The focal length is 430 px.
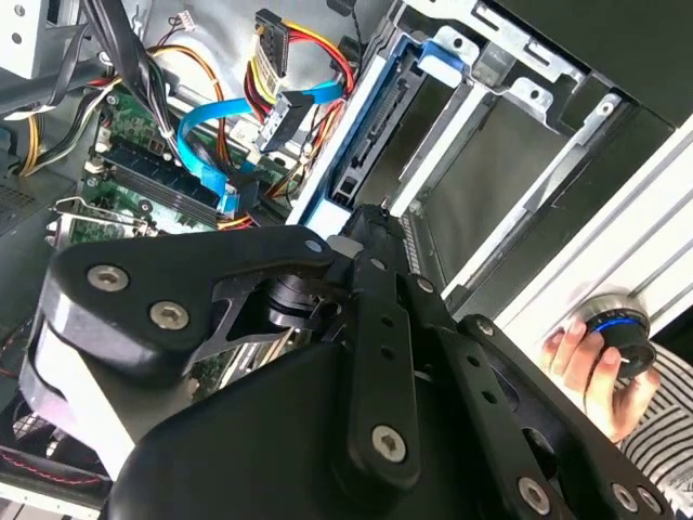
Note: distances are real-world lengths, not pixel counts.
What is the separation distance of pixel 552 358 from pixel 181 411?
430mm

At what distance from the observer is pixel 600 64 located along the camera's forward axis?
0.142 m

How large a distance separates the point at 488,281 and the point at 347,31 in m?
0.207

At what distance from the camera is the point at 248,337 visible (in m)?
0.105

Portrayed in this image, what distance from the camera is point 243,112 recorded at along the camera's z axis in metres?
0.219

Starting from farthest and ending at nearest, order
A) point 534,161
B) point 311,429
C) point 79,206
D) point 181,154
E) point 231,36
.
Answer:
point 79,206
point 231,36
point 534,161
point 181,154
point 311,429

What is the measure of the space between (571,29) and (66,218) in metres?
0.351

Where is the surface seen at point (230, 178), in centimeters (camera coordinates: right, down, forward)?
(-4.2, -2.9, 15.8)

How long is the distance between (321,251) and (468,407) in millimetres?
56

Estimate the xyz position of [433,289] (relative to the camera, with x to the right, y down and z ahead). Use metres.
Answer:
(0.027, 0.010, 0.129)

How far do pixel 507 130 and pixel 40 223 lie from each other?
0.337m

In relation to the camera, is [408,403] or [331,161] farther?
[331,161]

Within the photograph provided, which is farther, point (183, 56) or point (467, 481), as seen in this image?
point (183, 56)

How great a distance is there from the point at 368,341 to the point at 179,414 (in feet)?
0.119

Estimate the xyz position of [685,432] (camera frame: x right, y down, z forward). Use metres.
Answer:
(0.453, 0.232, 0.564)

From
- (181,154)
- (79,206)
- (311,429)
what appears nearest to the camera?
(311,429)

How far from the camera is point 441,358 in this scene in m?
0.095

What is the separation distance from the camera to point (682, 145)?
330 mm

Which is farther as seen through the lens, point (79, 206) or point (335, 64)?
point (79, 206)

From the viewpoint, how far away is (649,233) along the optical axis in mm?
371

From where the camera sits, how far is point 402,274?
0.426 feet

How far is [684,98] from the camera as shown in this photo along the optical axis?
0.147m

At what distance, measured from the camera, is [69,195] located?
34.5cm
